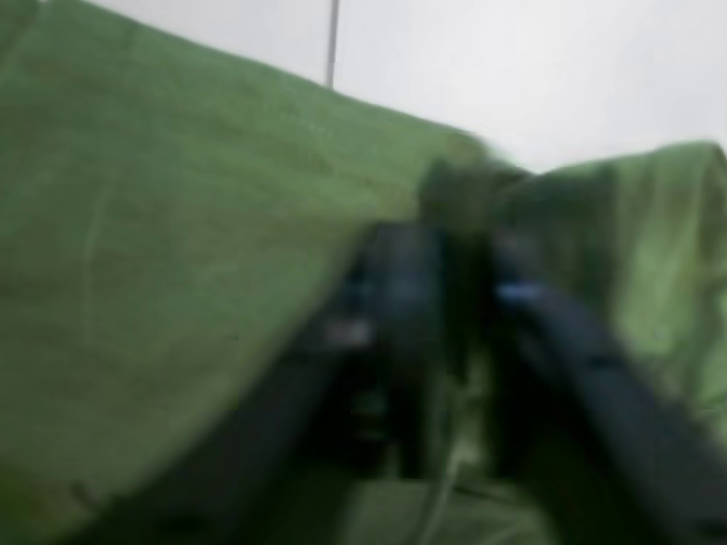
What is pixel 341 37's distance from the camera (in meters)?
0.129

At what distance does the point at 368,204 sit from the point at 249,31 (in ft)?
0.142

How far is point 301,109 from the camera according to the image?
0.130m

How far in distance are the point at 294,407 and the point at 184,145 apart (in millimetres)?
82

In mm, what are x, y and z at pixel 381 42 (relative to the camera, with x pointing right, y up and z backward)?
(4, 47, -127)

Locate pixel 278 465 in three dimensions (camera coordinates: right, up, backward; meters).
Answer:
(-0.009, -0.020, -0.063)

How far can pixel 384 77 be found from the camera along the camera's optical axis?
0.128 m

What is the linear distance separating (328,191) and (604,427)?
8.3 cm

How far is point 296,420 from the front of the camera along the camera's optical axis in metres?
0.071

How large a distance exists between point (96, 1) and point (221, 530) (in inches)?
4.78

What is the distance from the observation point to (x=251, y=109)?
0.132 m

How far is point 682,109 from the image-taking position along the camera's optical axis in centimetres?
11.7

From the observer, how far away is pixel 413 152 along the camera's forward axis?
12.6 centimetres

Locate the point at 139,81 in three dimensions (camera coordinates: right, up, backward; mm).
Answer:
(-46, 40, -136)

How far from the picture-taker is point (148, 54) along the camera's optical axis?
135 millimetres

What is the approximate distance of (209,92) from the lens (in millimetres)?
133
